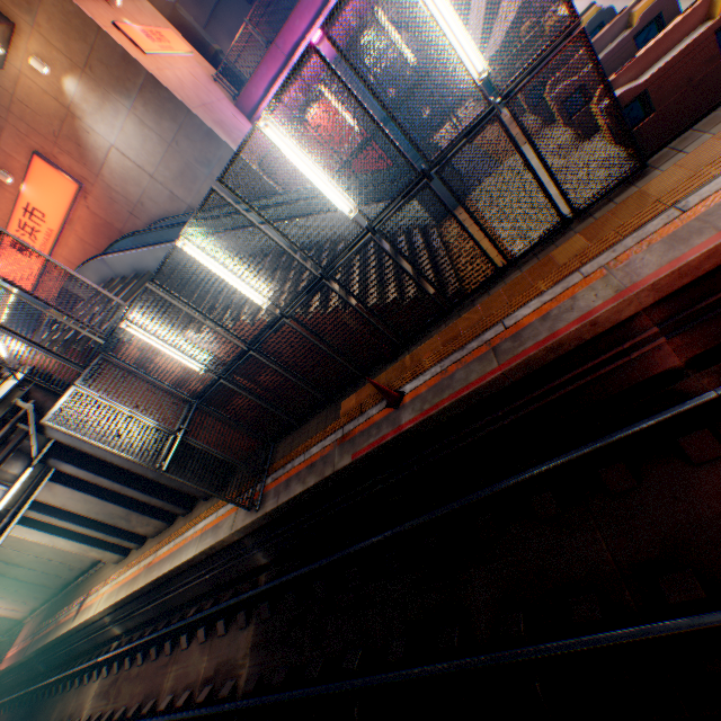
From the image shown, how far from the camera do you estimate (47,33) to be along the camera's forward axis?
1127 cm

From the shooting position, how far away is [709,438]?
4.30 metres

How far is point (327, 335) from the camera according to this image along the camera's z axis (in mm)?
8320

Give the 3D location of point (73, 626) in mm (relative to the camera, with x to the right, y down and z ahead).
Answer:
(-12147, 11288, 15273)

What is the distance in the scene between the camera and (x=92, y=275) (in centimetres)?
1177

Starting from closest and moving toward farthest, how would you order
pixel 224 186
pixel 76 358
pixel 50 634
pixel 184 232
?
pixel 224 186 < pixel 184 232 < pixel 76 358 < pixel 50 634

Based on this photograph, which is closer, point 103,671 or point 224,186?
point 224,186

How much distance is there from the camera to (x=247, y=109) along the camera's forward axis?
1602 cm

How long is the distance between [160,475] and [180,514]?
240 centimetres

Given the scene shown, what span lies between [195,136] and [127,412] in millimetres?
10464

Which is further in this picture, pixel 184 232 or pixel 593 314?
pixel 184 232

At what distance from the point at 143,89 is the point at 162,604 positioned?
1760cm

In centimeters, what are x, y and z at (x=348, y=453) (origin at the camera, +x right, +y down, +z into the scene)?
(-25, 196, 760)

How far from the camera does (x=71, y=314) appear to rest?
7699 mm

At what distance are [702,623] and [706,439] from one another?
6.60 feet

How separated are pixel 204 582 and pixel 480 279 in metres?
11.9

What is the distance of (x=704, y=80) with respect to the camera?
530 centimetres

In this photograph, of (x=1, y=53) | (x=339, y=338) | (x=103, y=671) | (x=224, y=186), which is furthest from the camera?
(x=103, y=671)

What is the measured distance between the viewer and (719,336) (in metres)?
4.87

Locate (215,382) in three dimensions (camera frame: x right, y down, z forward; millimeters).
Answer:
(-3649, 554, 9086)

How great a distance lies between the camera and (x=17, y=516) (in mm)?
9938

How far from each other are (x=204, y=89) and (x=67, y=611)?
964 inches

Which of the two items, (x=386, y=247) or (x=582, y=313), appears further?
(x=386, y=247)
